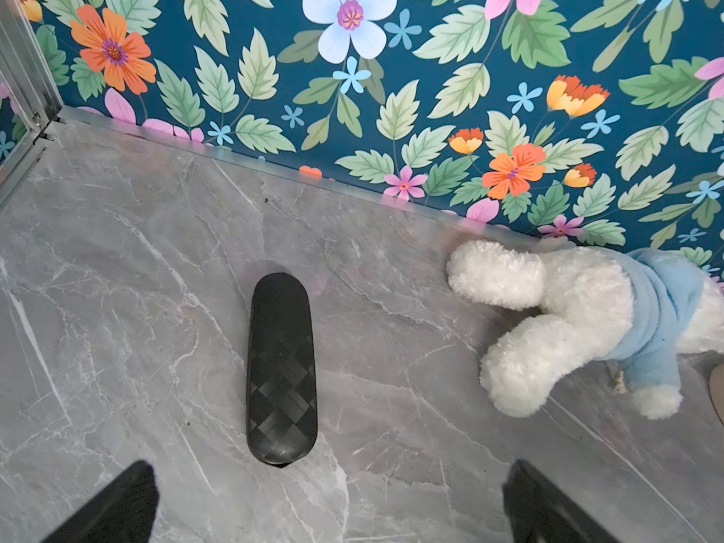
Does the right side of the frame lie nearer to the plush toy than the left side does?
yes
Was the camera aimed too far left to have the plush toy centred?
yes
